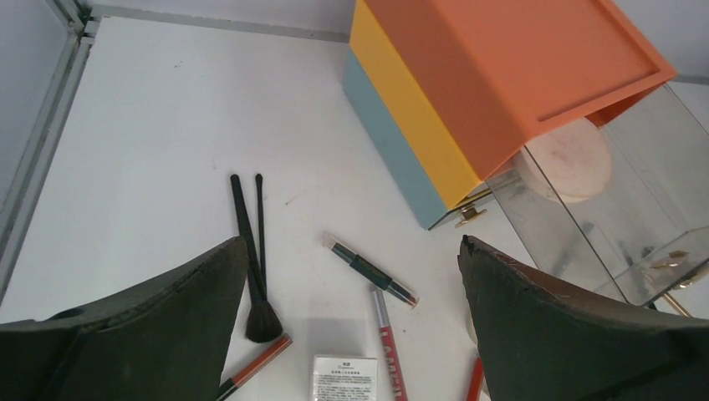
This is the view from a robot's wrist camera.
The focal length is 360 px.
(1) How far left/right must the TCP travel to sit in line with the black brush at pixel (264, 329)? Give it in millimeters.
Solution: Estimate: 90 mm to the left.
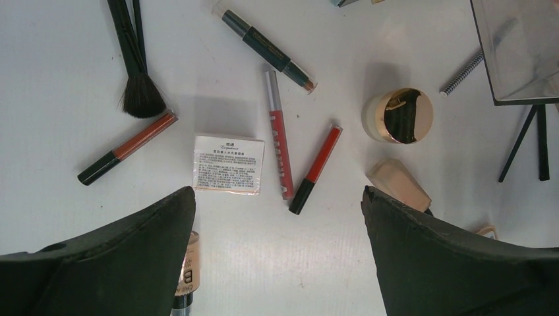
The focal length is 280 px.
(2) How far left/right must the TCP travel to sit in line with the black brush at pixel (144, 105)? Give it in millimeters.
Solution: Estimate: 122 mm to the left.
